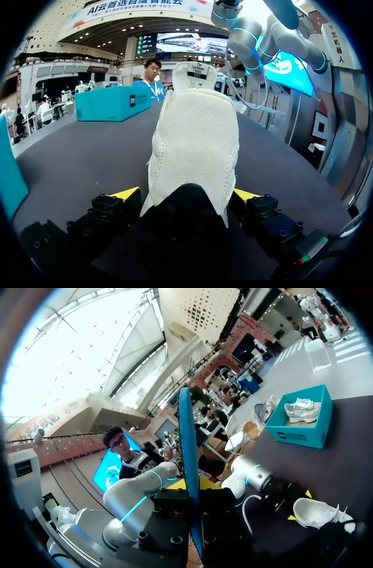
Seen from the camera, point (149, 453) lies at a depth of 4 ft.
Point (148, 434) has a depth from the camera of 24 ft.
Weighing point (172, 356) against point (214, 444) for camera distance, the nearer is point (214, 444).
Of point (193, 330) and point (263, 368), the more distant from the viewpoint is point (193, 330).
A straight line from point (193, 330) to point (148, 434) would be 25 ft long.
